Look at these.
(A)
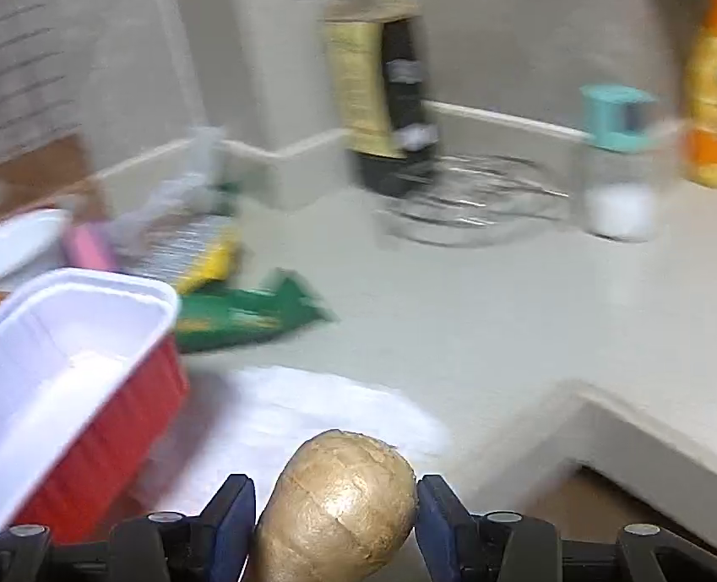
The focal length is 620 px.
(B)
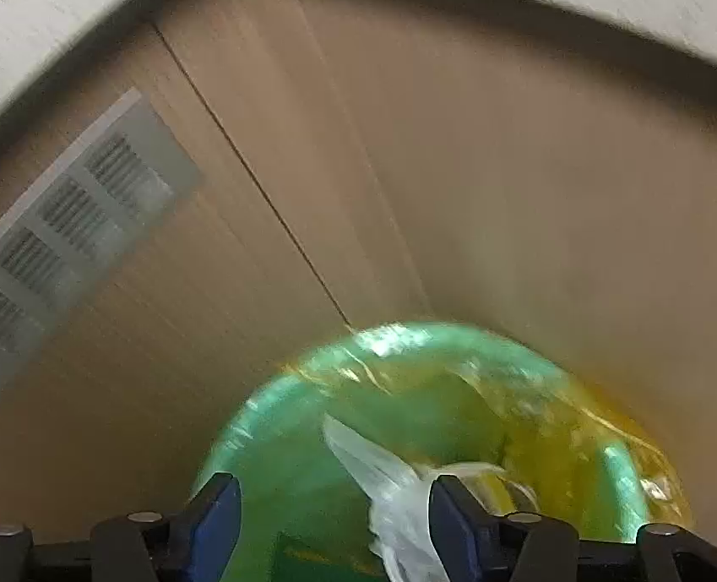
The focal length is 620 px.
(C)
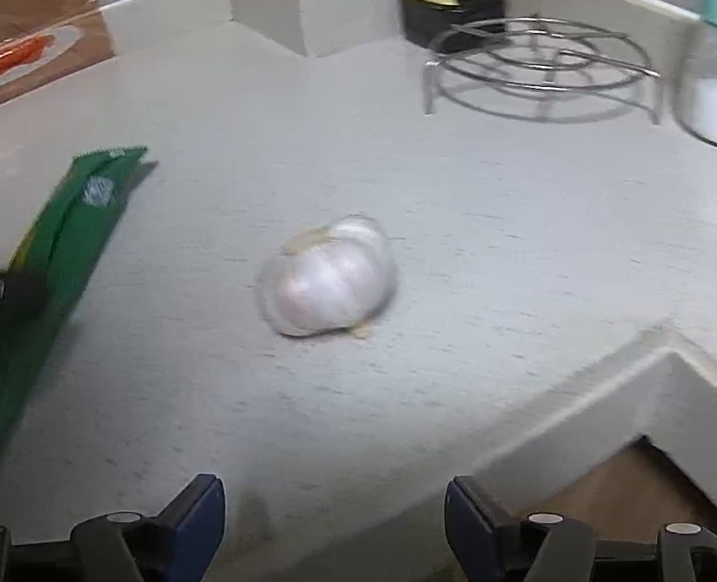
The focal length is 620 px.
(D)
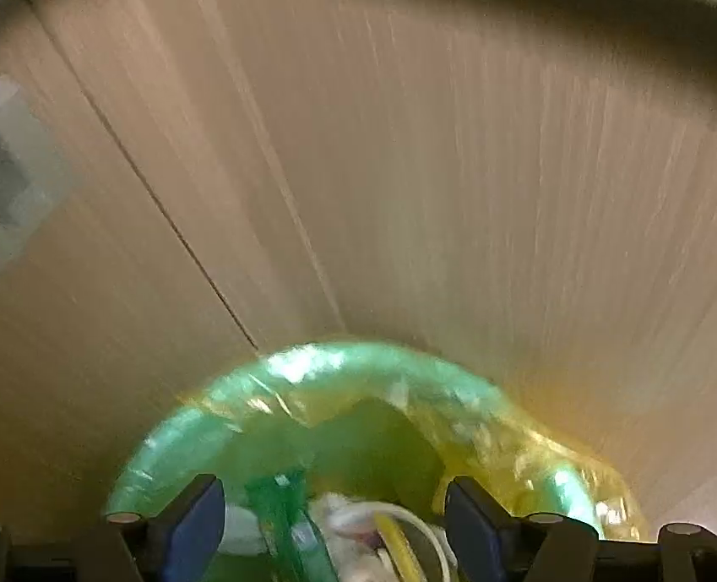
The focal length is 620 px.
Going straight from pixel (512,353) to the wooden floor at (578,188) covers 15.4cm.
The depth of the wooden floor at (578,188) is 22.4cm.
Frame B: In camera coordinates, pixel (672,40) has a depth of 14.9cm.
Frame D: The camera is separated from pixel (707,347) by 23.5cm.
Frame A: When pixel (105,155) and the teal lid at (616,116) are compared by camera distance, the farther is pixel (105,155).
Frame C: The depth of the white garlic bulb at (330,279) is 22.8cm.
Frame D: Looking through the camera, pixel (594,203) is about 22.4cm away.
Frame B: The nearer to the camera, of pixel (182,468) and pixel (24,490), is pixel (24,490).
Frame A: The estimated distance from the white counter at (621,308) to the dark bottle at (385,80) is 30.3cm.
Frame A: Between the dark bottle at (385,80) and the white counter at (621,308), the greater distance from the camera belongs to the dark bottle.
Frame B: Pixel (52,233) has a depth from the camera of 33.2cm.
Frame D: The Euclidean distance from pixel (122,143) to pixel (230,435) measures 19.6cm.
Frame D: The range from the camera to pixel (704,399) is 25.9cm.
